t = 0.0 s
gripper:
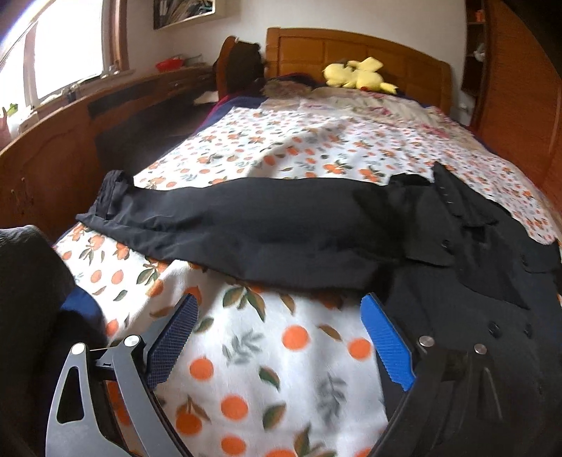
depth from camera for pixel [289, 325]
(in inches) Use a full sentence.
In camera coordinates, pixel [289, 325] has a depth of 6.6 inches.
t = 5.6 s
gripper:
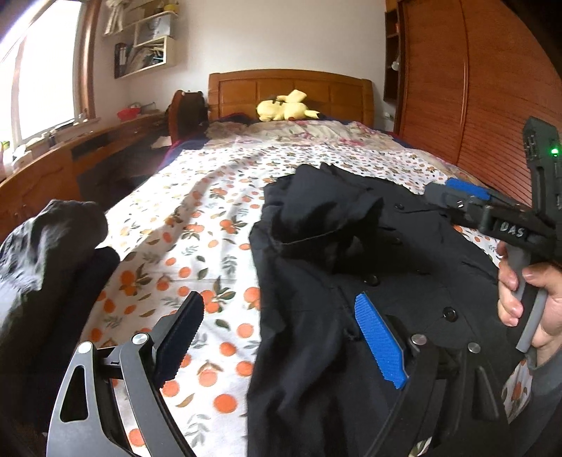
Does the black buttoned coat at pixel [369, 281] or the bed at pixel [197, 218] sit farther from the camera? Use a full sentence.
Comparing how far the black buttoned coat at pixel [369, 281] and the bed at pixel [197, 218] are from the camera, the farther is the bed.
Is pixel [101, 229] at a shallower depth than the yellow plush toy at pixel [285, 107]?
Yes
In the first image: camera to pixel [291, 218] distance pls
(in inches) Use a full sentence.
The distance between the lens and pixel [291, 218] is 8.1 inches.
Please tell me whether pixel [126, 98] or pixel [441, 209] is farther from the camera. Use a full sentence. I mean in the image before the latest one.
Of pixel [126, 98] and pixel [441, 209], the more distant from the viewpoint is pixel [126, 98].
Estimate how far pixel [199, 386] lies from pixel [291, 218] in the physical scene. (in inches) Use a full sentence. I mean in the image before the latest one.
Going straight from pixel [291, 218] to pixel [199, 386] covers 6.7 inches.
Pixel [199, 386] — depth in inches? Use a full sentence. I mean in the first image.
In camera coordinates, pixel [199, 386] has a depth of 5.1 inches.
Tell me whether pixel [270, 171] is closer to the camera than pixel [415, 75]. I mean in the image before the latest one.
Yes
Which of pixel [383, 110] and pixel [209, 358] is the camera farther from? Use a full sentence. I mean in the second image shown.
Of pixel [383, 110] and pixel [209, 358], the more remote from the camera is pixel [383, 110].
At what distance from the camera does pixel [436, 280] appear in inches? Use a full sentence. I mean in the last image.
The distance between the lens and pixel [436, 280] is 10.3 inches.
